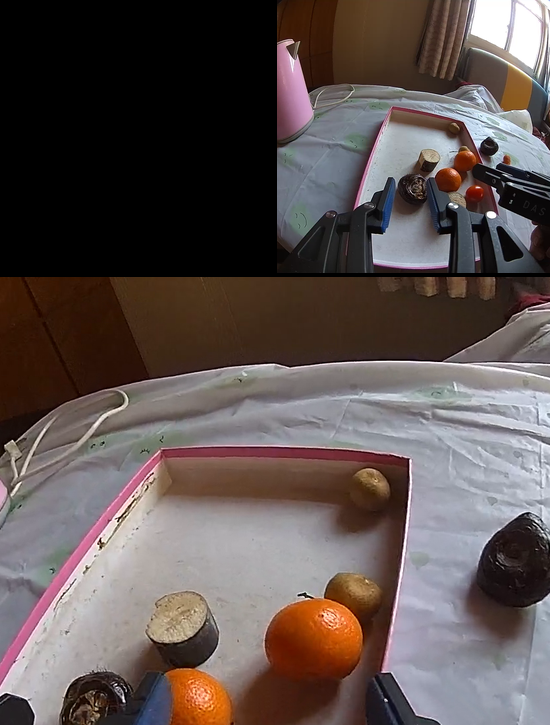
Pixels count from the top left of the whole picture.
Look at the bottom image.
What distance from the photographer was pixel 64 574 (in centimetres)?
22.0

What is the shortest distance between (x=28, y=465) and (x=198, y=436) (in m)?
0.274

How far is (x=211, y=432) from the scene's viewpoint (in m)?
0.364

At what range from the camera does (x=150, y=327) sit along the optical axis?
5.069 feet

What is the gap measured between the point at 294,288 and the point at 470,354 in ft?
2.480

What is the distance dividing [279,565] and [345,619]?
0.258 feet

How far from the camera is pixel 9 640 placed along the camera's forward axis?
0.227 m

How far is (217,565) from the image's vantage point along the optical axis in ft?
0.783

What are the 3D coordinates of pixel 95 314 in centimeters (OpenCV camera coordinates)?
(-70.0, -77.6, 139.4)

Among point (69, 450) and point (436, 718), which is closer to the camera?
point (436, 718)

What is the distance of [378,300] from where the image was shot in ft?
3.536

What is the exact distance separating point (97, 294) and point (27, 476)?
1352 mm

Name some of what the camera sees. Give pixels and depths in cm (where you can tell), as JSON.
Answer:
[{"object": "small brown fruit", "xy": [354, 594], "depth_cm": 17.6}, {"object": "bench", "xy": [534, 480], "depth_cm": 24.6}, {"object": "dark round root", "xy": [519, 567], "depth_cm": 17.2}, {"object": "stemmed orange", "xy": [315, 640], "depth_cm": 15.1}, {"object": "tray", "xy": [393, 585]}]

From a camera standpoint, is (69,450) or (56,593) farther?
(69,450)

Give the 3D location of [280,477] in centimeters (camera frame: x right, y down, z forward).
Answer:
(0.4, -1.6, 27.9)

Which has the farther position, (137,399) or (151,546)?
(137,399)

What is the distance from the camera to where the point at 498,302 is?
0.856 metres

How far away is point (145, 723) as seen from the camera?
87 millimetres
